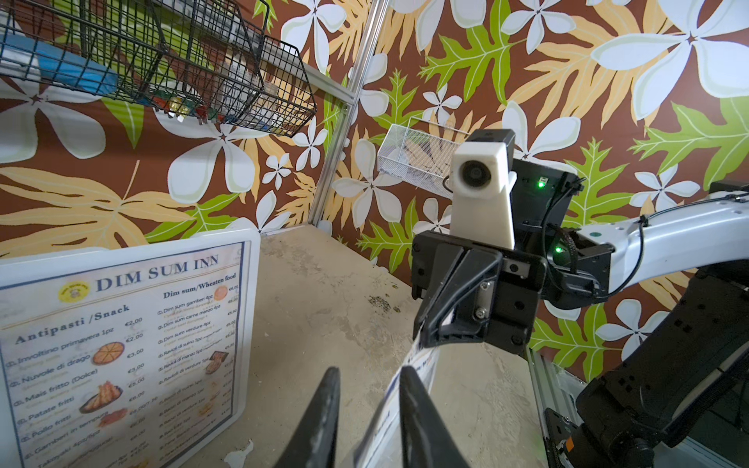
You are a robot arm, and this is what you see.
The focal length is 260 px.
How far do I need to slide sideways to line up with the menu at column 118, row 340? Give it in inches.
From here, 7.0 in to the left.
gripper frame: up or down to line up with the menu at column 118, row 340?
Go down.
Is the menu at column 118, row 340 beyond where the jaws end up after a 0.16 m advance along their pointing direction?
No
